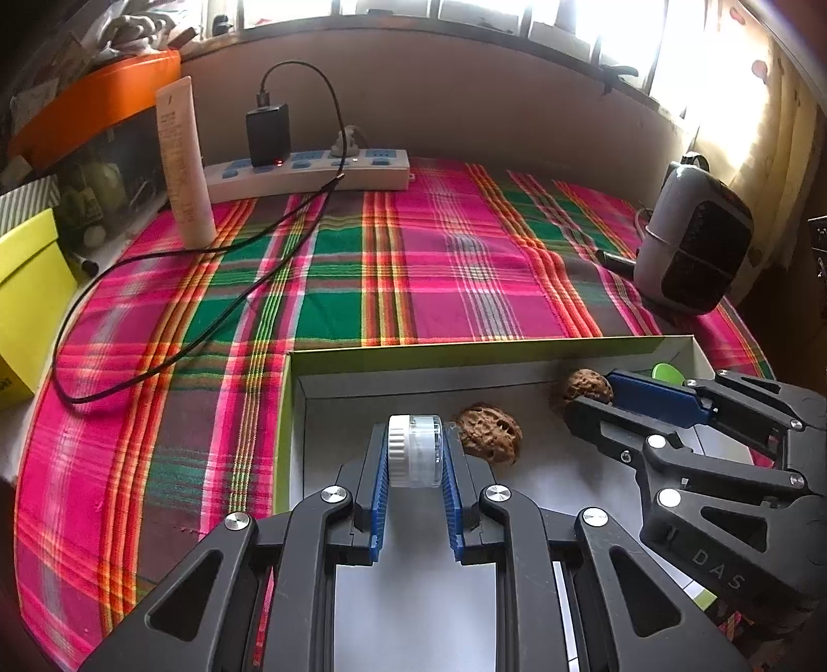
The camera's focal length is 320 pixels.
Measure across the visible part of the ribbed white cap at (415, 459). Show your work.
Actual span ≈ 2.7 cm
Edges: (415, 415), (415, 488)
Span in the image = 488 − 415 = 73 px
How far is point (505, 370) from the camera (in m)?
0.145
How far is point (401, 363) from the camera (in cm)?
13.1
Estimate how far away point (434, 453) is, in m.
0.105
